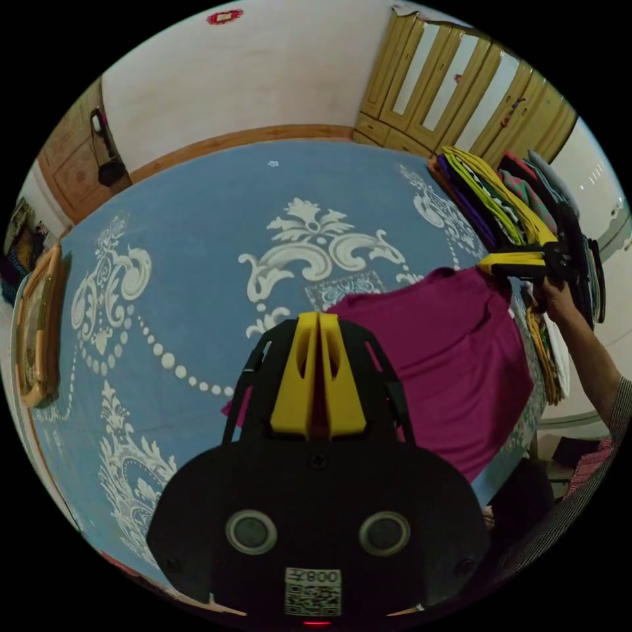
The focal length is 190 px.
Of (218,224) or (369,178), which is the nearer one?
(218,224)

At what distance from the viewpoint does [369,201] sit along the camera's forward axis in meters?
0.419

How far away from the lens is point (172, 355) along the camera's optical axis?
0.244m

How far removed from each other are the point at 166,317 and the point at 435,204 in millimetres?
824

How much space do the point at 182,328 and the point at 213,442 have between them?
0.190m

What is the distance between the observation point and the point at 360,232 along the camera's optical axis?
377 millimetres

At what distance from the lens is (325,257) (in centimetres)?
34.0

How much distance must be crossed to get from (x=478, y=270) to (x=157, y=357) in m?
0.743

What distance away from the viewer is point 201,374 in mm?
246

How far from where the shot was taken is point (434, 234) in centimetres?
43.1

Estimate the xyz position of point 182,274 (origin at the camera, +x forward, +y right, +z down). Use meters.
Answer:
(0.283, -0.252, -0.087)

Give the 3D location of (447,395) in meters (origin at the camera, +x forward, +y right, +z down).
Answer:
(0.282, 0.245, 0.140)

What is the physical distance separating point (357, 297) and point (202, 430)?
1.067ft

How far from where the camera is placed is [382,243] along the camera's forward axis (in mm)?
379

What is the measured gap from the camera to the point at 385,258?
36.7 centimetres

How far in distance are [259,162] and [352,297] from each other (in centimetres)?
48.8

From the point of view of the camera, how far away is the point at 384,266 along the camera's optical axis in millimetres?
360

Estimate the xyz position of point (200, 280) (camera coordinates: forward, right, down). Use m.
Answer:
(0.286, -0.210, -0.074)

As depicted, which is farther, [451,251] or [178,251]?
[451,251]

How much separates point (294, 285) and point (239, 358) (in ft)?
0.493
